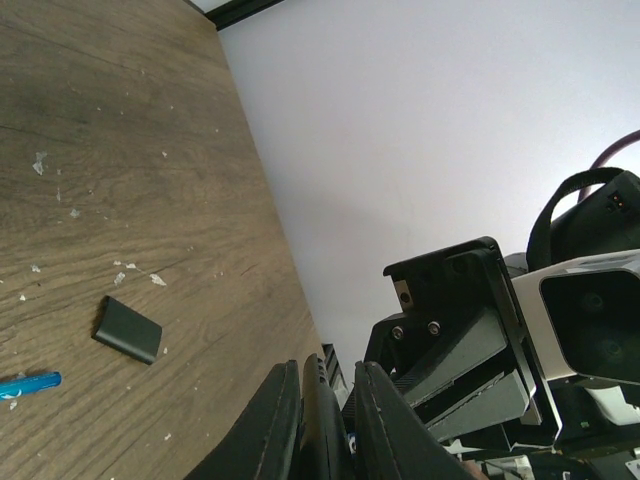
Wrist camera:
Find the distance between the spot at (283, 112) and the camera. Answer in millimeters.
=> 811 mm.
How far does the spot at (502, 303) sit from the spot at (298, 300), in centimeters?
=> 61.6 cm.
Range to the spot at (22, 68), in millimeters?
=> 318 mm.
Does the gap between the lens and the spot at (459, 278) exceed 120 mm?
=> Yes.
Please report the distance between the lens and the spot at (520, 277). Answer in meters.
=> 0.182 m.
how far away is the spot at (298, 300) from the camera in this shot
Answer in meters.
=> 0.772 m.
